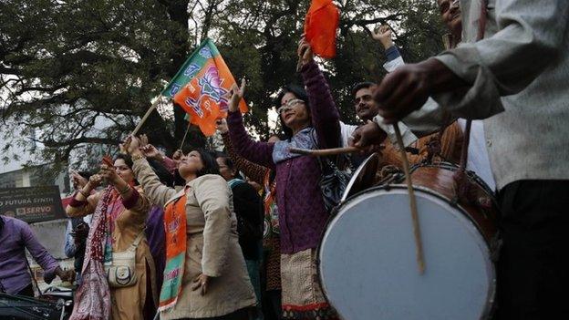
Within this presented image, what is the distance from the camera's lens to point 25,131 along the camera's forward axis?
14.9 m

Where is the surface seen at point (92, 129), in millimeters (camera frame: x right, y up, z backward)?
(-4449, 719, -15969)

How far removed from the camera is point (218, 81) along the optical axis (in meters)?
6.29

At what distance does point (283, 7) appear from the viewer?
1459cm

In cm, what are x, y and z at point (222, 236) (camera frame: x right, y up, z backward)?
(-40, -49, -439)

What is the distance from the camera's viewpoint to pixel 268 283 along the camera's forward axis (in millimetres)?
5500

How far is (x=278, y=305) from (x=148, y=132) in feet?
31.0

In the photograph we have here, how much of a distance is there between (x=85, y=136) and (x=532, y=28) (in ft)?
49.6

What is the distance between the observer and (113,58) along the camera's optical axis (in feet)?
42.5

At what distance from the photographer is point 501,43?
5.00ft

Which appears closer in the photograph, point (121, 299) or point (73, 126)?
point (121, 299)

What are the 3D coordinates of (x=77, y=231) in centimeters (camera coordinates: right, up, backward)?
(-193, -66, -642)

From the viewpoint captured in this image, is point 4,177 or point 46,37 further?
point 4,177

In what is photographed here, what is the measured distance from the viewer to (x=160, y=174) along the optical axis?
6293 millimetres

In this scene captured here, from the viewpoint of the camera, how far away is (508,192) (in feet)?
5.96

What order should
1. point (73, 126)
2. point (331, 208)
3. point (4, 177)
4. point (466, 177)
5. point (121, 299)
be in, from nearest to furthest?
point (466, 177) < point (331, 208) < point (121, 299) < point (73, 126) < point (4, 177)

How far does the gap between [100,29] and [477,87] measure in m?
12.9

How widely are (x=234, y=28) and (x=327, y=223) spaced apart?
37.5 feet

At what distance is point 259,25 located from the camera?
14781 millimetres

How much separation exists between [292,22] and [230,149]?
992 cm

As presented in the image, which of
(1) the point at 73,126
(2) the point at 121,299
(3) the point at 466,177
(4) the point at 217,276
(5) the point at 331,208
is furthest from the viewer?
(1) the point at 73,126

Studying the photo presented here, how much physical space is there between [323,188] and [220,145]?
13.2 metres

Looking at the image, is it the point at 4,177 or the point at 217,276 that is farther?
the point at 4,177
